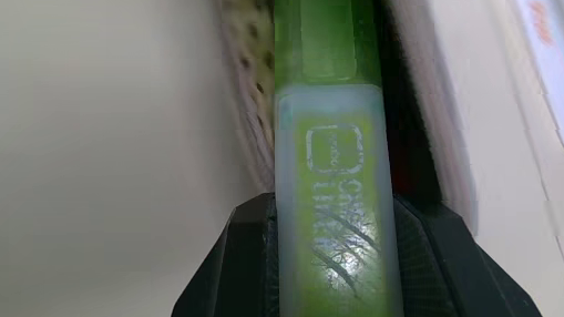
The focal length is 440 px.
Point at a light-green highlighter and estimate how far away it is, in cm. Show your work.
Location: (330, 251)
Endpoints: (277, 210), (393, 208)
Apparent size = sqrt((393 - 277)**2 + (210 - 208)**2) = 116 px
True size ~ 2.2 cm
Depth = focal length * true size / apparent size = 440 * 2.2 / 116 = 8.3 cm
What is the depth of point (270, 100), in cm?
10.8
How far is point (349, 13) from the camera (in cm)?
9.7
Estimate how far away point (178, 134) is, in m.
0.12
